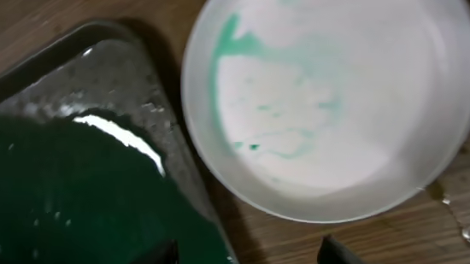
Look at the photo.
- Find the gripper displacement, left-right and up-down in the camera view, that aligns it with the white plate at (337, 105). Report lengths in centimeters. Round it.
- 6 centimetres to the right; 1 centimetre up.
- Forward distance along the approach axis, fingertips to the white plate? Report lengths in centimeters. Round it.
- 13 centimetres.
